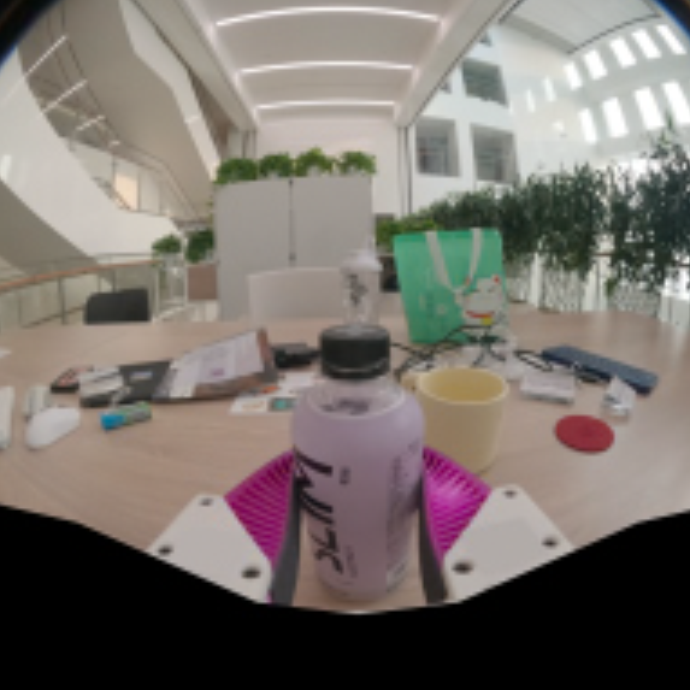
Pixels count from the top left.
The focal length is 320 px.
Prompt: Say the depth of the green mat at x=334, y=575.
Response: I don't see the green mat anywhere in the frame.

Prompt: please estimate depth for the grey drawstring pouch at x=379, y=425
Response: This photo doesn't show any grey drawstring pouch.

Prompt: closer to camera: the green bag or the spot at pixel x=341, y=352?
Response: The spot at pixel x=341, y=352

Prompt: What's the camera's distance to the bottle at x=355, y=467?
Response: Approx. 4.0 inches

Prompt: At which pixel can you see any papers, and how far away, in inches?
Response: x=214, y=366, 21.3 inches

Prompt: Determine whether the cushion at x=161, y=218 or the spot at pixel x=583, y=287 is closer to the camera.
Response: The camera can't see the cushion from here.

